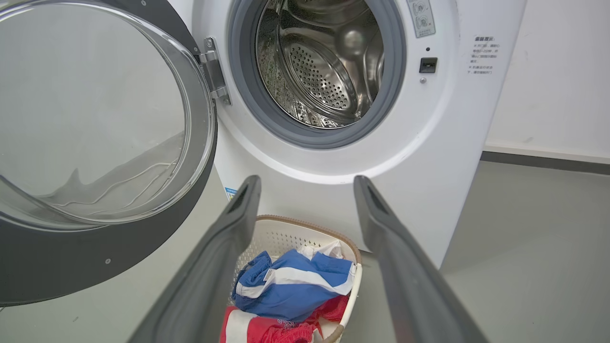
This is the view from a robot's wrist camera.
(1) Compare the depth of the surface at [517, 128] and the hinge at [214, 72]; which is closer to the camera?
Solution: hinge at [214, 72]
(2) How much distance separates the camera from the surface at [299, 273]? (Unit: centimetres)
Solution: 48.0
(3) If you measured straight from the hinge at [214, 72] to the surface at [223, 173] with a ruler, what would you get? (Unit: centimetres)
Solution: 28.5
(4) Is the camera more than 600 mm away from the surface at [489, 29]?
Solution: no
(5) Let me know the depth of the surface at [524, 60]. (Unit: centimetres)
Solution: 71.2
